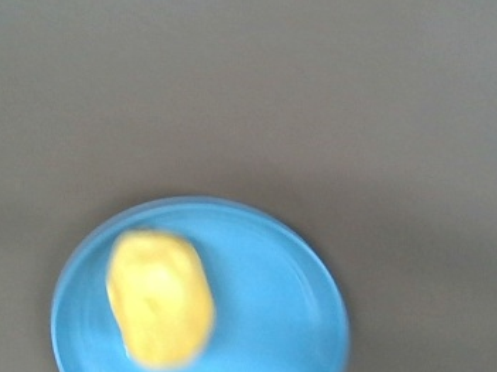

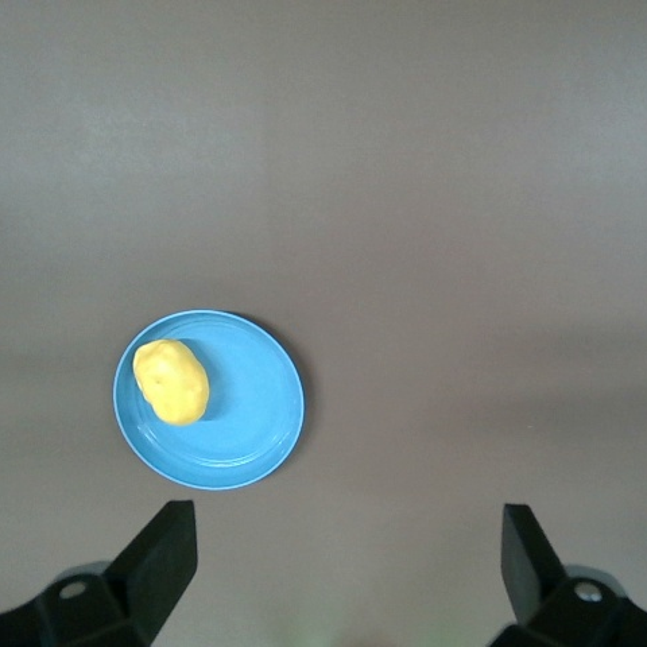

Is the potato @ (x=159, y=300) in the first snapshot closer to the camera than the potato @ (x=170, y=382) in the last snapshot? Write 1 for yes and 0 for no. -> 1
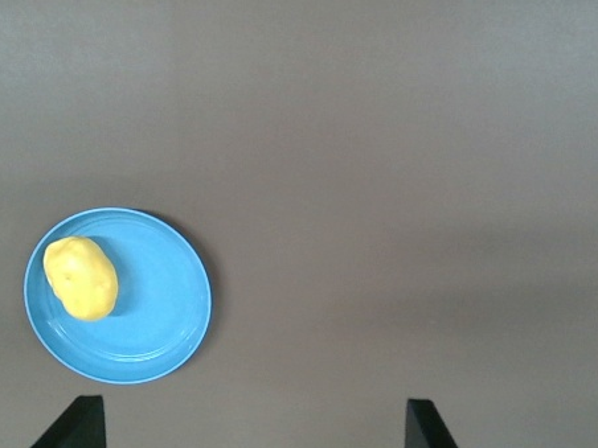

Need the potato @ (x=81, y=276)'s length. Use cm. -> ~9.0 cm.
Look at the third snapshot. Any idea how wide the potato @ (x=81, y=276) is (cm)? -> ~6.3 cm.
